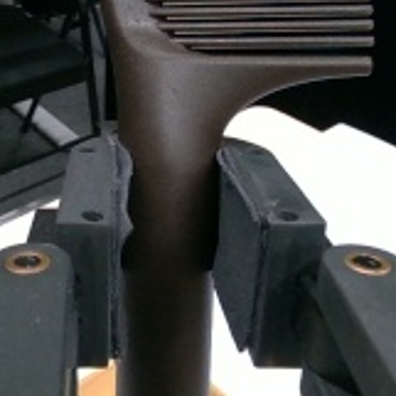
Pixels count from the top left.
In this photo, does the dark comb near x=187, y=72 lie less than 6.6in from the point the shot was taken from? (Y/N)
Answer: Y.
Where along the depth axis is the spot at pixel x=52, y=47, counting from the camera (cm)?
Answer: Looking through the camera, the spot at pixel x=52, y=47 is about 115.1cm away.
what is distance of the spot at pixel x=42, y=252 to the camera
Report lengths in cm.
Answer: The depth of the spot at pixel x=42, y=252 is 7.2cm.
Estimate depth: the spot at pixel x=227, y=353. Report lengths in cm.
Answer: Along the camera's viewing axis, the spot at pixel x=227, y=353 is 33.5cm out.
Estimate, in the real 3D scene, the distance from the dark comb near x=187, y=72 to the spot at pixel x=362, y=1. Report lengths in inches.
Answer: The dark comb near x=187, y=72 and the spot at pixel x=362, y=1 are 1.4in apart.
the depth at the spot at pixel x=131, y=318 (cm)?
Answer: Relative to the camera, the spot at pixel x=131, y=318 sits at a depth of 10.4cm.
